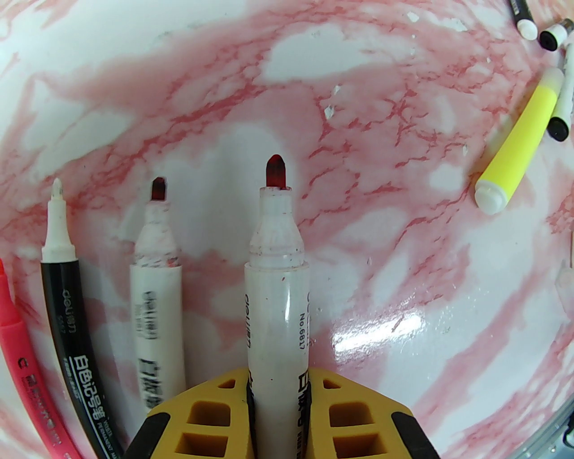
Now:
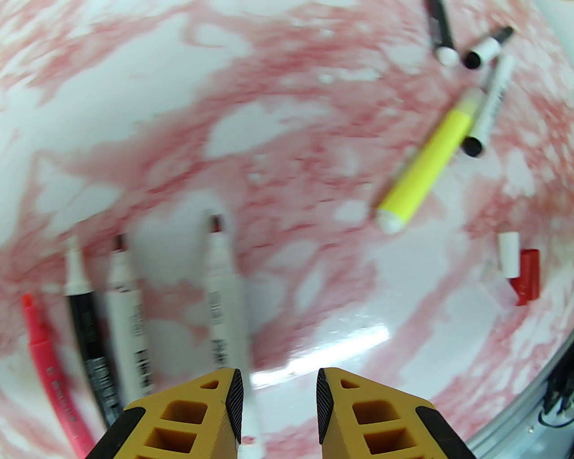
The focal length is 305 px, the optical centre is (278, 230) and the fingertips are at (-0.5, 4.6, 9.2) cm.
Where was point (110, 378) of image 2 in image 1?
[95, 385]
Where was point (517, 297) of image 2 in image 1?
out of view
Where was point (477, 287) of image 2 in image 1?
[552, 290]
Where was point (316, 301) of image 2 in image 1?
[398, 295]
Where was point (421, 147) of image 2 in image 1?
[514, 117]
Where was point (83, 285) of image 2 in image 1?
[64, 251]
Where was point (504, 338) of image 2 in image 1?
[560, 350]
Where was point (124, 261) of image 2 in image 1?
[125, 218]
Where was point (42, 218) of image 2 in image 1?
[27, 157]
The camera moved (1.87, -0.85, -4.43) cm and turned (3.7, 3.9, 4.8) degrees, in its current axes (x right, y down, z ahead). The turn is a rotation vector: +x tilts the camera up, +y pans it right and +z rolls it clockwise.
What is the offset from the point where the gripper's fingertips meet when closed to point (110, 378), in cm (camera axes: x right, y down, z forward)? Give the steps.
Match in image 1: (95, 385)
Lens distortion: small
Corrected for the turn = (95, 385) rotated by (-3.7, -3.9, -4.8) degrees = (74, 436)
Disparity in y = 436 - 378 = 58 px
Pixels from centre = 436 - 230 = 206 px
Depth = (focal length · move down - pixels from centre · move ahead) / disparity = (305 · (-0.85) - 206 · (-4.43)) / 58 = (-259.25 - (-912.58)) / 58 = 653.33 / 58 = 11.3 cm
Right of the camera ≈ -8.0 cm
Down from the camera ≈ 7.0 cm
Offset = (right, down, depth) - fingertips = (-8.0, 7.0, 11.3) - (-0.5, 4.6, 9.2) = (-7.5, 2.4, 2.1) cm
Between the fingers? no
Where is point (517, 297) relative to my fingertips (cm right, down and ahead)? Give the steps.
Match in image 1: out of view, so can't triangulate
Depth ≈ 16.2 cm
Right of the camera ≈ 17.5 cm
Down from the camera ≈ 4.9 cm
Offset = (right, down, depth) - fingertips = (17.5, 4.9, 16.2) - (-0.5, 4.6, 9.2) = (18.0, 0.3, 7.0) cm
Between the fingers? no
